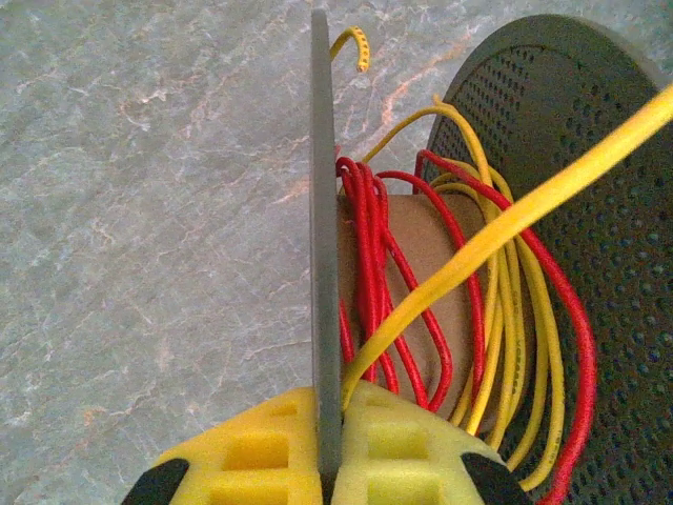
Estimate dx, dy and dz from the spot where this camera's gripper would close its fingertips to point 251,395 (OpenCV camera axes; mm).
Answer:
(-60, 70, 213)

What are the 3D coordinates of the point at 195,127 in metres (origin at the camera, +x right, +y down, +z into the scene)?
(-0.099, -0.091, 0.298)

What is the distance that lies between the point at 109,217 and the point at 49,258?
58 millimetres

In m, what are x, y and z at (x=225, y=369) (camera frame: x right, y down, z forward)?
(-0.079, 0.086, 0.307)

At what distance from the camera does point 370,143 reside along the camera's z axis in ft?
0.949

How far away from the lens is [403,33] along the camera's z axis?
0.283 metres

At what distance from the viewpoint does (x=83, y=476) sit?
32.0 cm

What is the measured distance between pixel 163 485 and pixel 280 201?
0.821 feet

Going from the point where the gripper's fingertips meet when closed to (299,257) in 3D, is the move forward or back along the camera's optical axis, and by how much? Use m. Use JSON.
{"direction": "forward", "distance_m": 0.204}

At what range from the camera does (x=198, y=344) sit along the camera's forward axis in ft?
1.008

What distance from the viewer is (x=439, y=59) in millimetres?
283

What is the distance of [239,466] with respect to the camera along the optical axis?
67 mm

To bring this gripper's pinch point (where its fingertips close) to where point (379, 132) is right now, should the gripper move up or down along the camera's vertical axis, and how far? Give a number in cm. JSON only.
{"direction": "up", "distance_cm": 11.9}

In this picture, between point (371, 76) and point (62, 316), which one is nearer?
point (371, 76)

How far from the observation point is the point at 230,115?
295mm

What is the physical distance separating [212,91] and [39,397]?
27.0cm

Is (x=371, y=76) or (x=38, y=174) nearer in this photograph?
(x=371, y=76)

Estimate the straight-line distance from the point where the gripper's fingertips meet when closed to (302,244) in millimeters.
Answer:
209

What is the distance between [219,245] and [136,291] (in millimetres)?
73

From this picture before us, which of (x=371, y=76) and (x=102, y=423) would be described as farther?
(x=102, y=423)

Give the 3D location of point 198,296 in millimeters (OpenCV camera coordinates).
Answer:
(-98, 31, 305)

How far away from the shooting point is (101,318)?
0.311 metres

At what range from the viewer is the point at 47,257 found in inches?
12.27

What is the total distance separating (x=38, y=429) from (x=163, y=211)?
0.656 feet

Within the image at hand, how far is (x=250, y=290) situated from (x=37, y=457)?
0.218m
